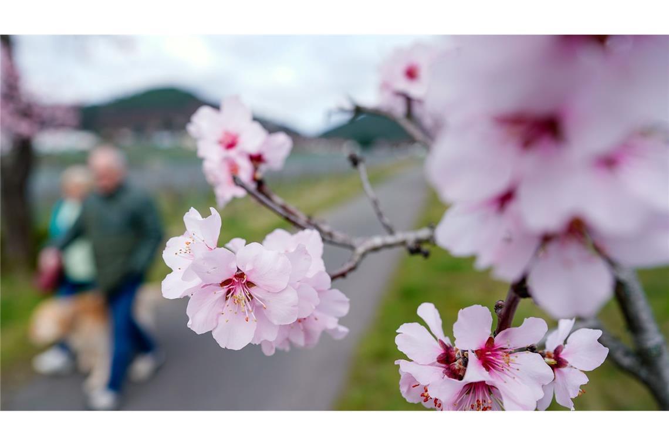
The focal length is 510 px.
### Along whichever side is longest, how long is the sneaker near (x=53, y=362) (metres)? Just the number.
0.29

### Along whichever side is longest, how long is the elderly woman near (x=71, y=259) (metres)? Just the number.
1.48

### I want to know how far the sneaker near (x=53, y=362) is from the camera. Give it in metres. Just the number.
3.57

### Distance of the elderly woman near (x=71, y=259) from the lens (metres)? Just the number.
3.42

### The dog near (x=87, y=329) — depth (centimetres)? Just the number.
346

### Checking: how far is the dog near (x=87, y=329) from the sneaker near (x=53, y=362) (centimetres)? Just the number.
40

